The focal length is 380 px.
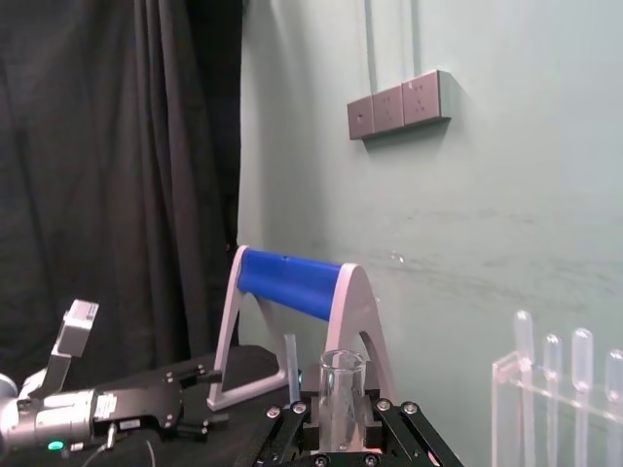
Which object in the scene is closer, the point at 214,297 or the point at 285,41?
the point at 214,297

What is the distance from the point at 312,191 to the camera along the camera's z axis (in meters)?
1.136

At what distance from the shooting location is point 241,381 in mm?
750

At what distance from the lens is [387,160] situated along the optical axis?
2.900ft

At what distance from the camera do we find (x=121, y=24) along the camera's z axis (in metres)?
1.143

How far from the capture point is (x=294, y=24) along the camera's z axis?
3.667ft

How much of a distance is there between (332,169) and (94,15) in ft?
2.742

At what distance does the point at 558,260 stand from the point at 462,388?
336mm

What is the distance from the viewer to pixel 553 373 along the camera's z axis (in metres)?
0.344

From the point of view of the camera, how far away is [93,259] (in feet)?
3.834

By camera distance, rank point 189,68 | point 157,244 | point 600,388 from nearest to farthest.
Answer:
point 600,388, point 189,68, point 157,244

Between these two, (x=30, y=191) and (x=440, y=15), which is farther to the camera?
(x=30, y=191)

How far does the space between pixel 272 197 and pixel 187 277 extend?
452mm

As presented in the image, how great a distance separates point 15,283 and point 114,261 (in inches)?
10.44

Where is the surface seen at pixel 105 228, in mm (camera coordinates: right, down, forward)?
(-646, -36, 1174)

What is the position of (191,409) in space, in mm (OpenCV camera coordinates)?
(-215, 294, 660)

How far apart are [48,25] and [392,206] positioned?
42.62 inches

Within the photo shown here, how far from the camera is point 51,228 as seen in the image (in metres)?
1.118

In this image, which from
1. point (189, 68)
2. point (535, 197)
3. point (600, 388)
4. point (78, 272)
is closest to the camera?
point (600, 388)

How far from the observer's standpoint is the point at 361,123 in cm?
88.2

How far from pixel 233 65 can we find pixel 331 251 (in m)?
0.708

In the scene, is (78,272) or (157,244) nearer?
(157,244)

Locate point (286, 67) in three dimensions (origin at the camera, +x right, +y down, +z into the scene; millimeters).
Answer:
(-88, -531, 1175)
